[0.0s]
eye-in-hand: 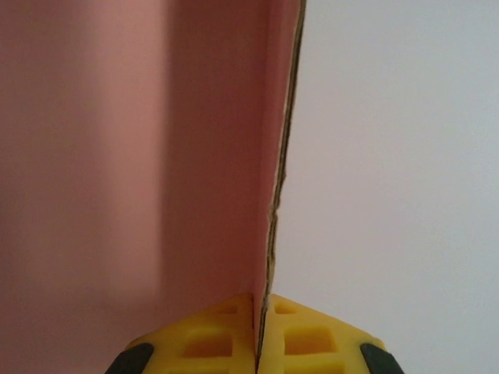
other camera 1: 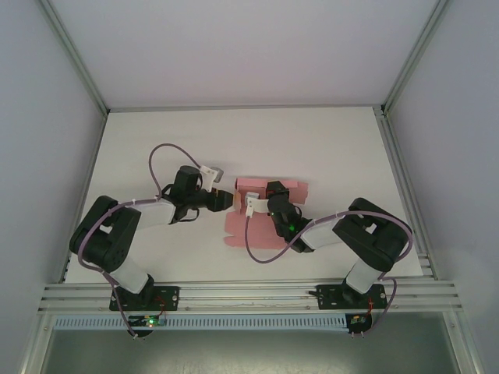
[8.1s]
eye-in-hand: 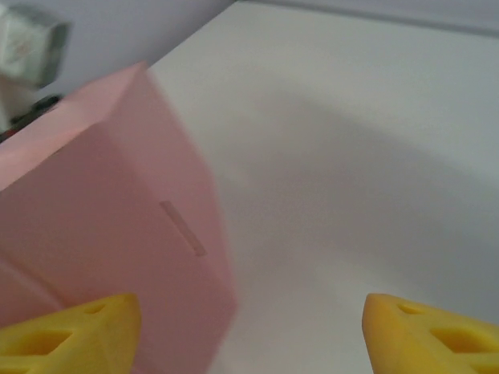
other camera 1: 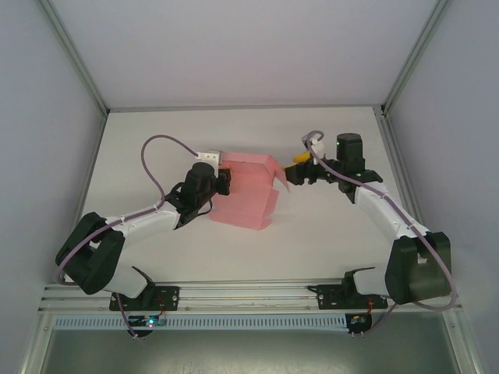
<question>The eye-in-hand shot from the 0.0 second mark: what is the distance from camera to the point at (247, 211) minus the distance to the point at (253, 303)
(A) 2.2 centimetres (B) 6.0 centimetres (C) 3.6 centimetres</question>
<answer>(A)</answer>
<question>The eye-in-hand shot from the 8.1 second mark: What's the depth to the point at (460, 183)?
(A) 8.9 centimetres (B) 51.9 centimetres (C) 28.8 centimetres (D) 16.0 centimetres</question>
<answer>(C)</answer>
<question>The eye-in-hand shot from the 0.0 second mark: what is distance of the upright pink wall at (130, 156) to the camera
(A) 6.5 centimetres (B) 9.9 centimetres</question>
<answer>(B)</answer>
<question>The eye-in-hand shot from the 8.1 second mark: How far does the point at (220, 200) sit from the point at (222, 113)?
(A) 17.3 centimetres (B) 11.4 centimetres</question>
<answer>(A)</answer>
